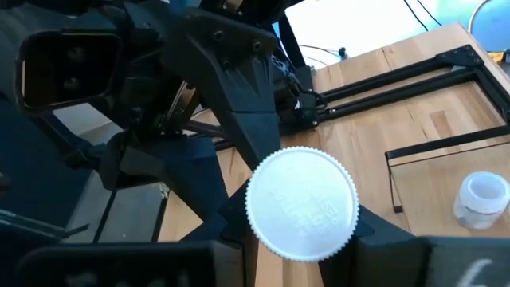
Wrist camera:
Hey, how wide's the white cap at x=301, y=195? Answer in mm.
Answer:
About 27 millimetres
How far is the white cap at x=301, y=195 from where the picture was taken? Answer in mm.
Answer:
About 64 millimetres
